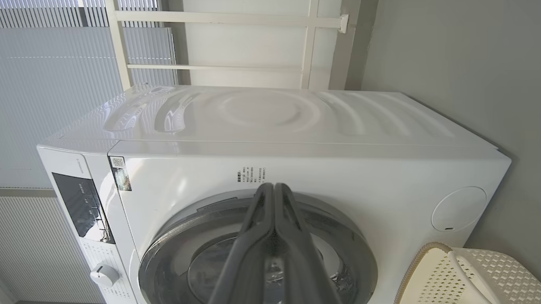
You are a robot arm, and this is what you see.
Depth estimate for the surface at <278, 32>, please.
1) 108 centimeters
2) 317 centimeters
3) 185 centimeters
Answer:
1
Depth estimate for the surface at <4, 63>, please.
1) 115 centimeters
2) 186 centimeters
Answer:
1
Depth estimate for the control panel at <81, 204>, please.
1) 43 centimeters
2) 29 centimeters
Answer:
1
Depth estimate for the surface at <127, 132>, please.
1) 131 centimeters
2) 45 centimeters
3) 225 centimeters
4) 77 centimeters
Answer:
2
